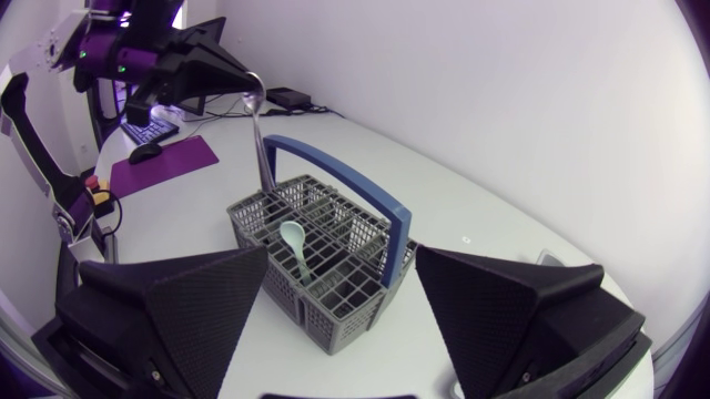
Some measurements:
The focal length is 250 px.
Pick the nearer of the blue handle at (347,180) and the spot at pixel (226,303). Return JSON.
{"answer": "spot at pixel (226,303)"}
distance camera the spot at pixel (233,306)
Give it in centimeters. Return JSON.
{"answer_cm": 7}
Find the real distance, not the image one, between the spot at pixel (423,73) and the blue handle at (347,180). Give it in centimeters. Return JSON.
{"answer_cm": 65}
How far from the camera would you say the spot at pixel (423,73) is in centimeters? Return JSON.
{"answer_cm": 71}
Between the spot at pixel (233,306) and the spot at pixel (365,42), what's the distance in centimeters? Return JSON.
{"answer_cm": 95}
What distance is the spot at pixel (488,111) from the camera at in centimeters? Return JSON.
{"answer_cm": 60}
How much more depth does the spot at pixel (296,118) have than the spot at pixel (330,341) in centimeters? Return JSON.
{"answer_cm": 74}
